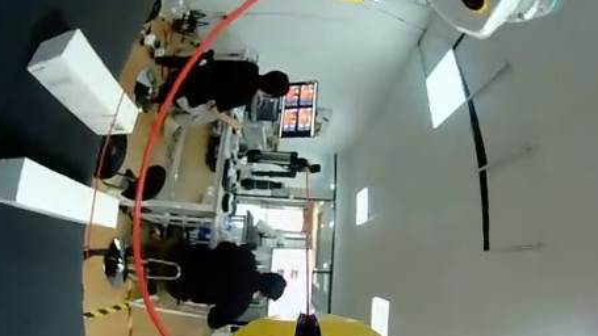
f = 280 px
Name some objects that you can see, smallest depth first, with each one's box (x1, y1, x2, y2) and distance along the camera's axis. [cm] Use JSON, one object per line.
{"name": "black office chair", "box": [95, 134, 127, 180], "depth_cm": 102.3}
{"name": "black office chair", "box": [121, 165, 167, 201], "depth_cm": 116.1}
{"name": "metal stool", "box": [85, 239, 181, 287], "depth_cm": 161.7}
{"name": "wall-mounted monitor", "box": [281, 81, 317, 138], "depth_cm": 263.6}

